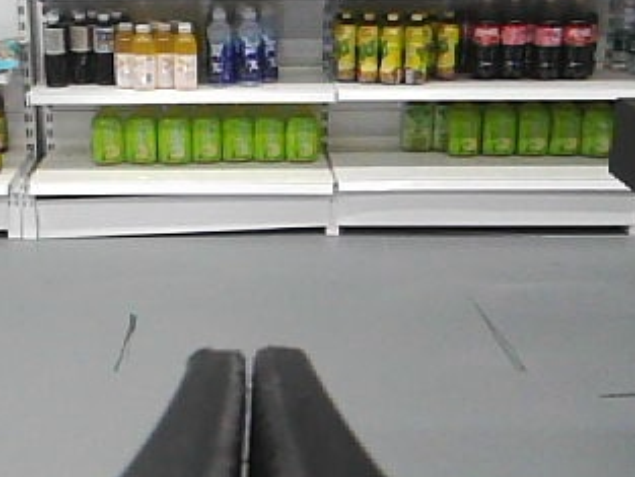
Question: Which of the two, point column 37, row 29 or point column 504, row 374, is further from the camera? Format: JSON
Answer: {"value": "point column 37, row 29"}

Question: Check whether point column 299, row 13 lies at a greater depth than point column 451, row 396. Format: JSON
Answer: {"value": true}

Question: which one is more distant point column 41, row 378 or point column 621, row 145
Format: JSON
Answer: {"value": "point column 41, row 378"}

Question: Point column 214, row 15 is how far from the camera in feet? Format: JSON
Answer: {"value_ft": 9.3}

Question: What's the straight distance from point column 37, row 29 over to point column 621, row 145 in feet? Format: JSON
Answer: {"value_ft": 7.1}

